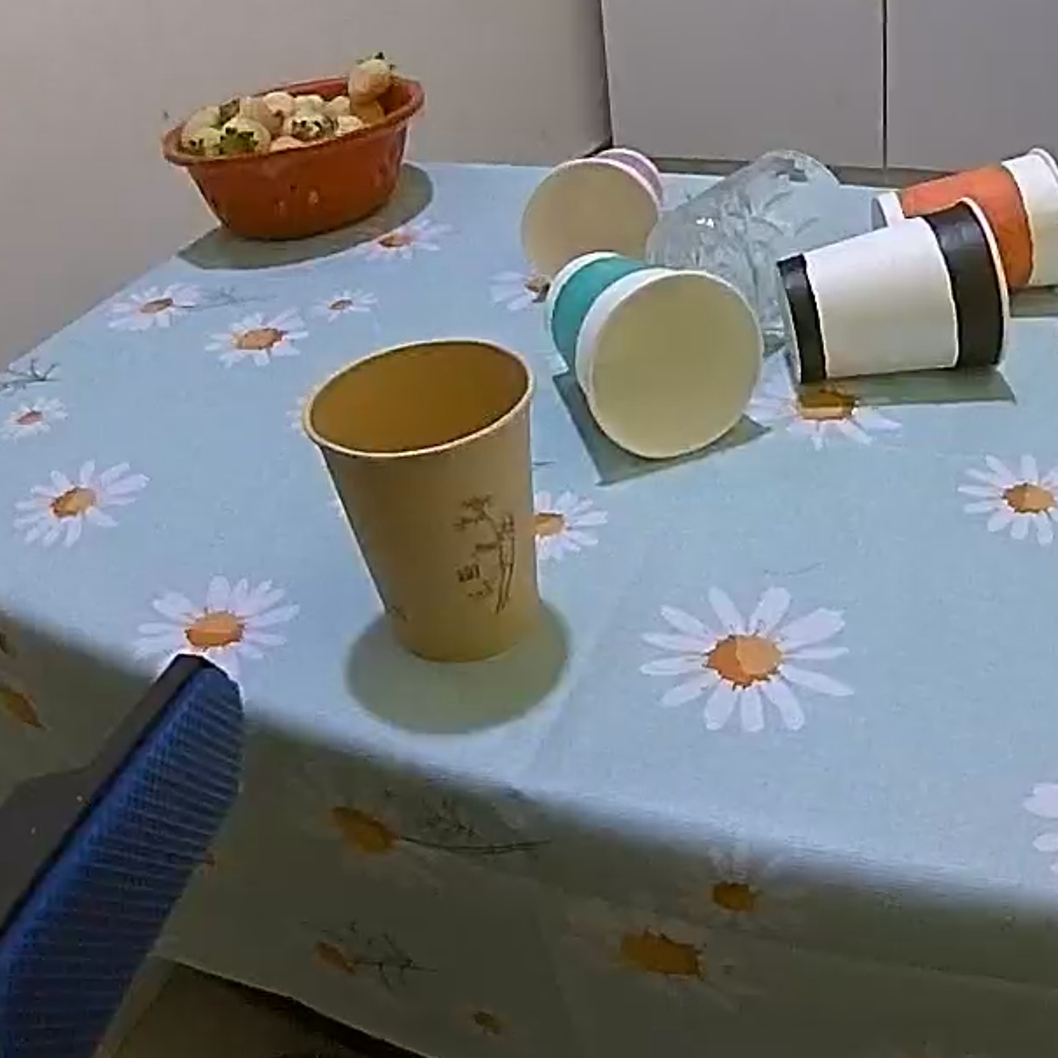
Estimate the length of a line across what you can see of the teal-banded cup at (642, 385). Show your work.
Real span ≈ 7.3 cm
Opposite edges: (628, 450), (668, 269)
Span in the image = sqrt((668 - 628)^2 + (450 - 269)^2) = 185 px
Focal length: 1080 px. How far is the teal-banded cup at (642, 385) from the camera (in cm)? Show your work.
Depth = focal length * real span / span in the image = 1080 * 7.3 / 185 = 42.6 cm
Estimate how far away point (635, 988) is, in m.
0.32
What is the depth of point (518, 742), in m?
0.30
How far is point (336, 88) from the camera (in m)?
0.77
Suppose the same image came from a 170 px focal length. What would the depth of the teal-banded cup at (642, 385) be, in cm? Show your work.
Depth = focal length * real span / span in the image = 170 * 7.3 / 185 = 6.7 cm
